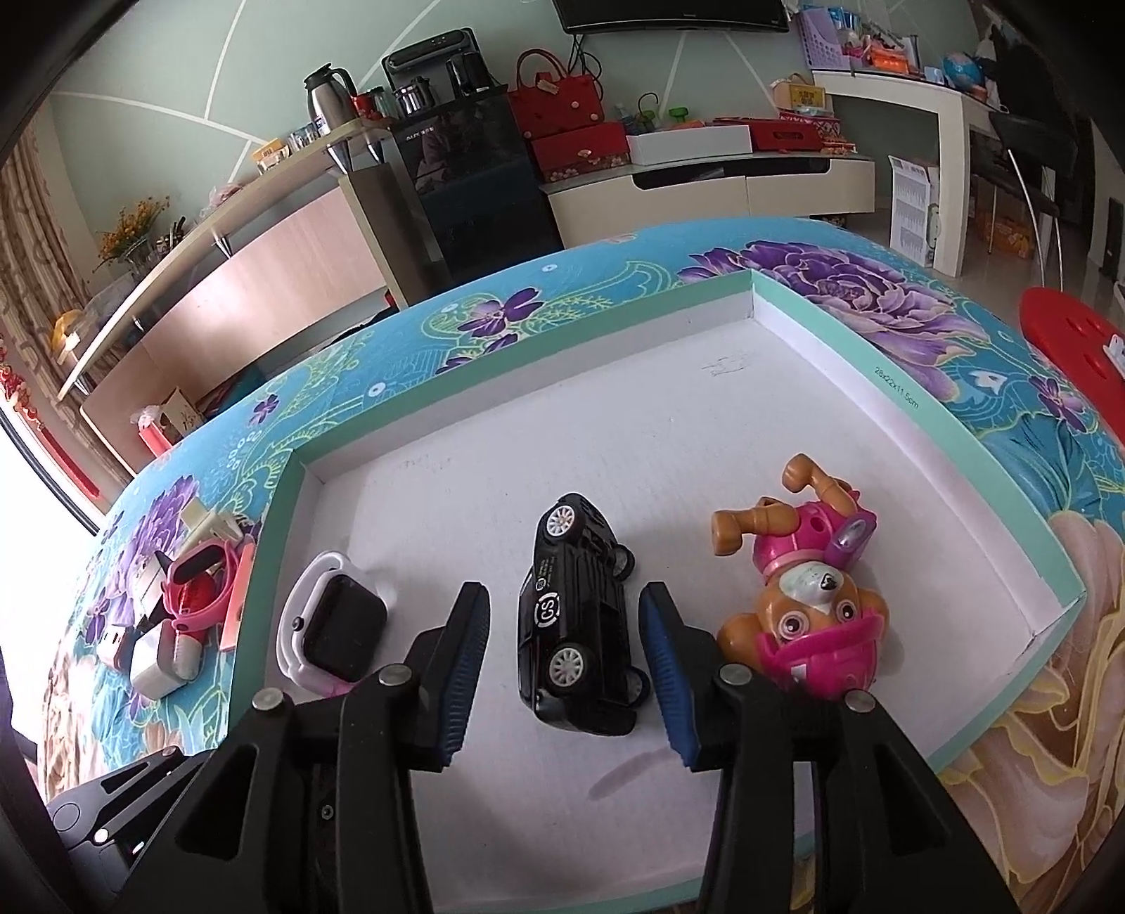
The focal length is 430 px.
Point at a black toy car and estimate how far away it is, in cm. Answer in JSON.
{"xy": [580, 680], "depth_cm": 9.3}
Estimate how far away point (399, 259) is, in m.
0.915
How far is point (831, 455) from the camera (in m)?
0.148
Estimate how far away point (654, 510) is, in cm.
15.8
